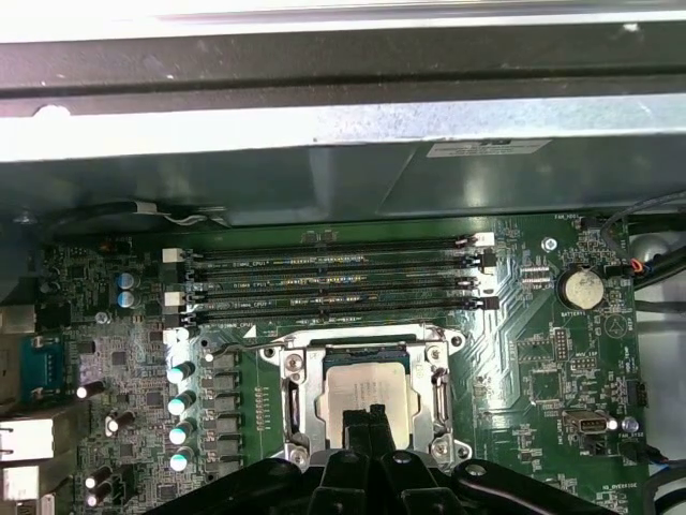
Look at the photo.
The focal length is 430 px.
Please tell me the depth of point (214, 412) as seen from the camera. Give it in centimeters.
Around 20.9 cm
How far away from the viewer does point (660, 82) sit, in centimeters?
Around 7.0 cm
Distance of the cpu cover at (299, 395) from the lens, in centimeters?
Around 20.6 cm
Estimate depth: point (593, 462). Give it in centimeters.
Around 21.5 cm
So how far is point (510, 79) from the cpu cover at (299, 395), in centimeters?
Around 17.3 cm
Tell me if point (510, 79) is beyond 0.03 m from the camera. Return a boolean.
True
